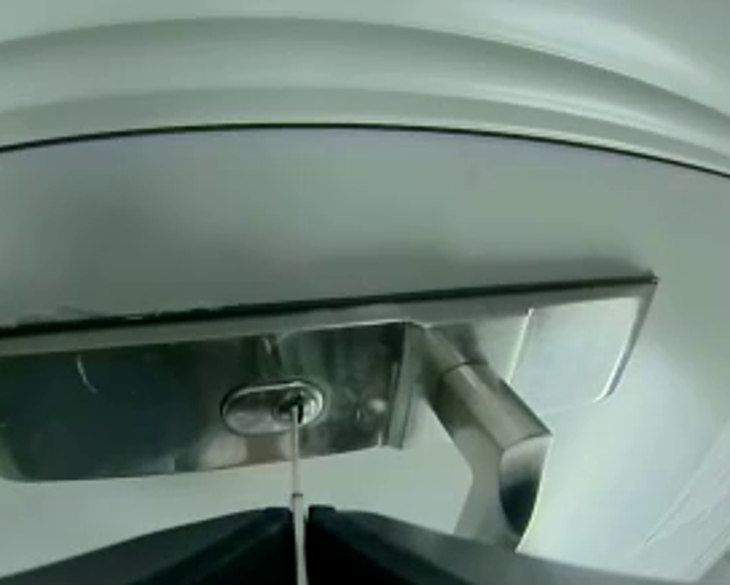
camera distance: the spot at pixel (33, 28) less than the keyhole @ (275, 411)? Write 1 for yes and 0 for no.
1
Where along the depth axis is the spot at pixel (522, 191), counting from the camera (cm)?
15.3 centimeters
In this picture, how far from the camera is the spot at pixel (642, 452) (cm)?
31.6 centimeters
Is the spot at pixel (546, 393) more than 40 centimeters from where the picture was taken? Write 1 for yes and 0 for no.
0
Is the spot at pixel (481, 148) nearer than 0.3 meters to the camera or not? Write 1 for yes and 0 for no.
1
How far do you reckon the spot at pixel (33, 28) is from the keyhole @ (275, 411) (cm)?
14.1 centimeters
